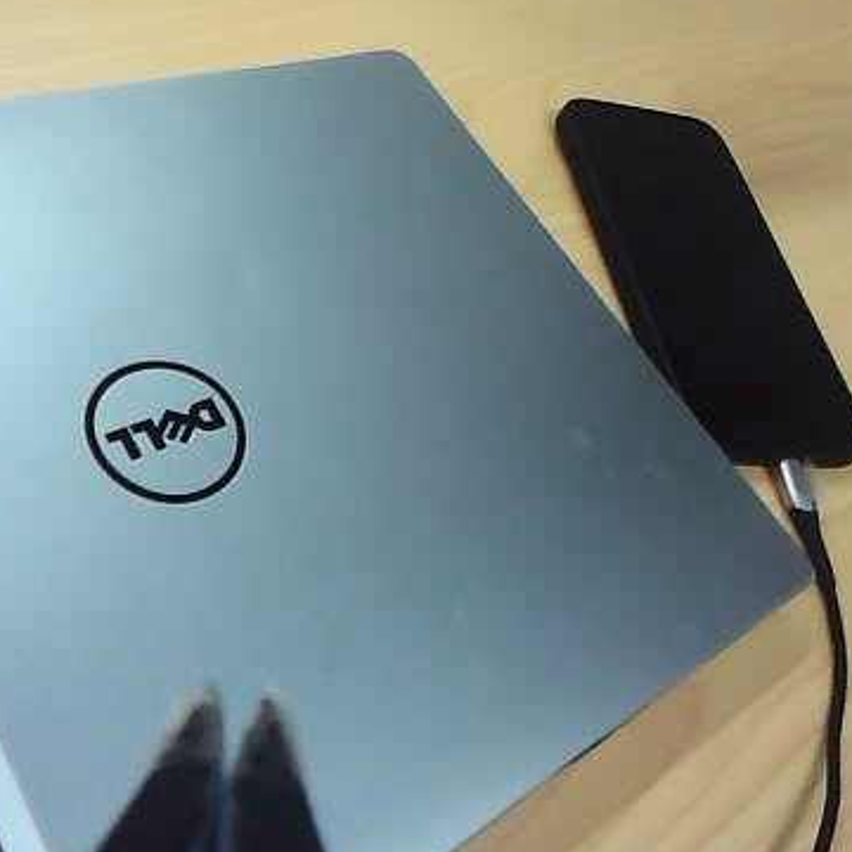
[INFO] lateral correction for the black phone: Right.
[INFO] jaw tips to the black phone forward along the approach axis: 0.28 m.
